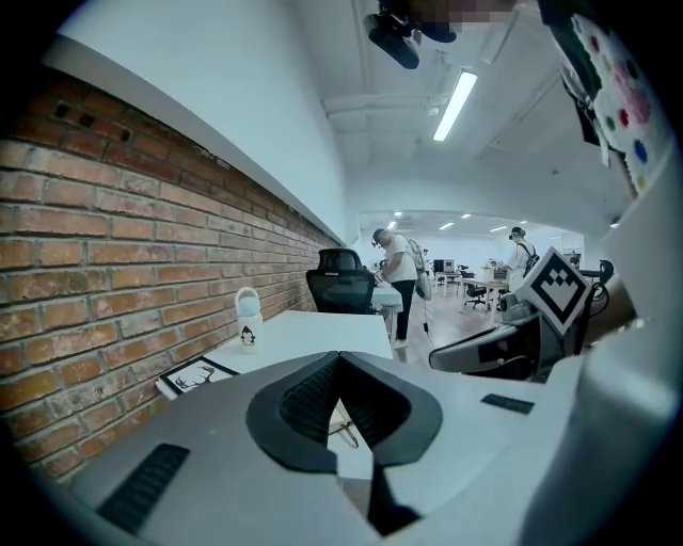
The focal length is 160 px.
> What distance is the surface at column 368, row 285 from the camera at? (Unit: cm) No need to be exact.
101 centimetres.
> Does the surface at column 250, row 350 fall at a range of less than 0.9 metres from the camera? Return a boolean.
True
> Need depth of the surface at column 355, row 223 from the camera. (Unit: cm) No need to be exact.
300 centimetres.
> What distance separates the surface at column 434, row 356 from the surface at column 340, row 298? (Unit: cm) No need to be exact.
97 centimetres.
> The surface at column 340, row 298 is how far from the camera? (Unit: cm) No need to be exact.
112 centimetres.
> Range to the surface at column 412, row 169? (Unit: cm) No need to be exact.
264 centimetres.
